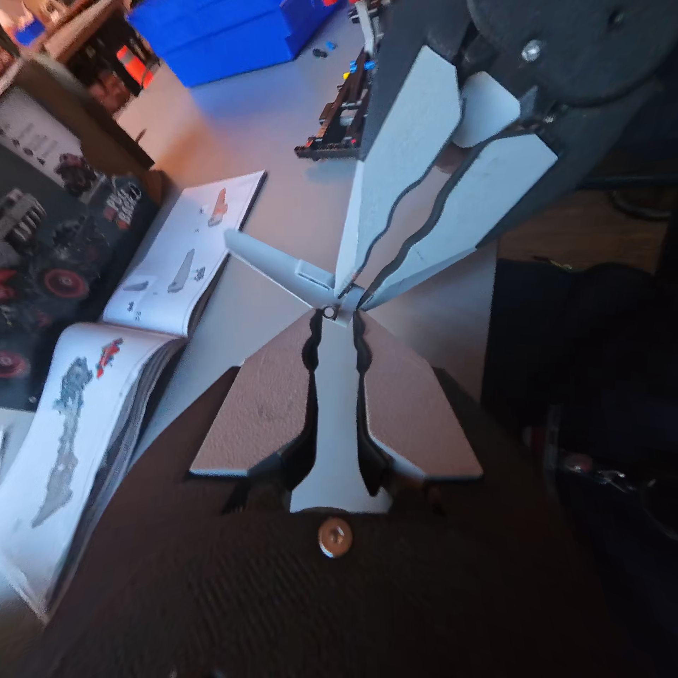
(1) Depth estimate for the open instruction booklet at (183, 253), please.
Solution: 29.3 cm
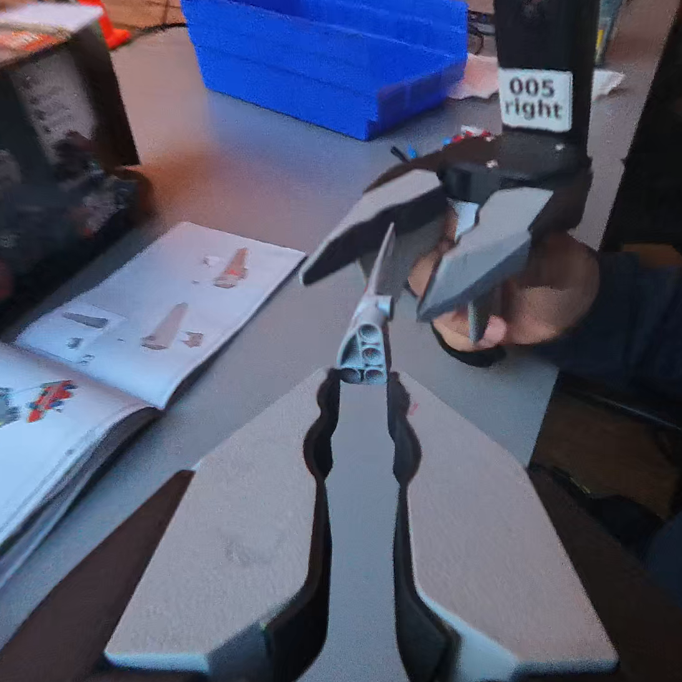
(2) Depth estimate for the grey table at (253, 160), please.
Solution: 59.1 cm
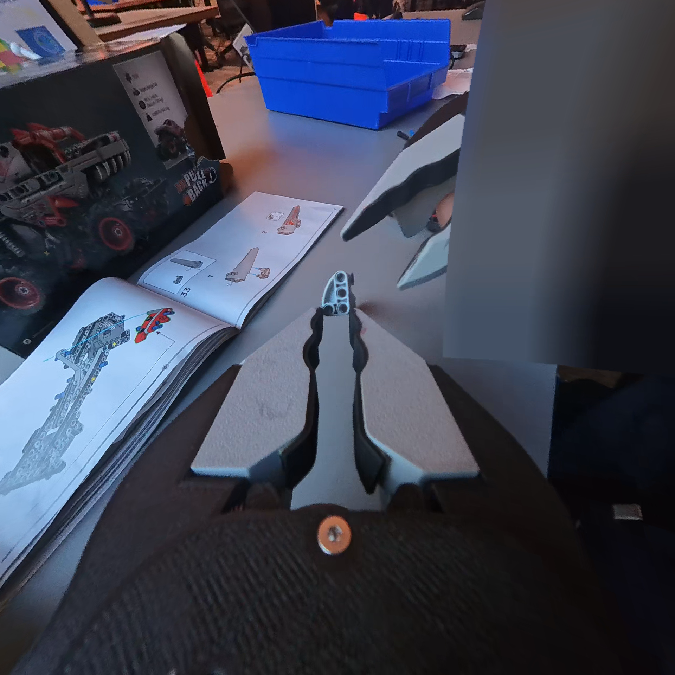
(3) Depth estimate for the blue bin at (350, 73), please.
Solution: 42.1 cm
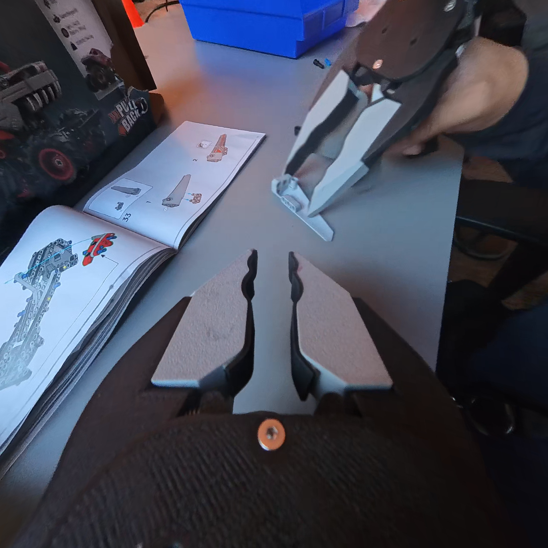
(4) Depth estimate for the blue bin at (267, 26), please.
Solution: 39.3 cm
